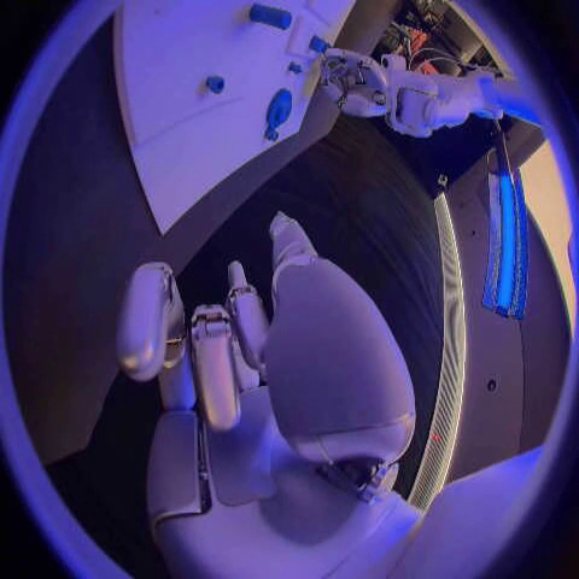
In the depth comparison of the point at column 211, row 204 and the point at column 159, row 204, the closer one is the point at column 159, row 204.
Of the two, the point at column 200, row 182 and the point at column 196, row 144, the farther is the point at column 200, row 182.
The point at column 188, row 168 appears at a camera distance of 15.8 cm.
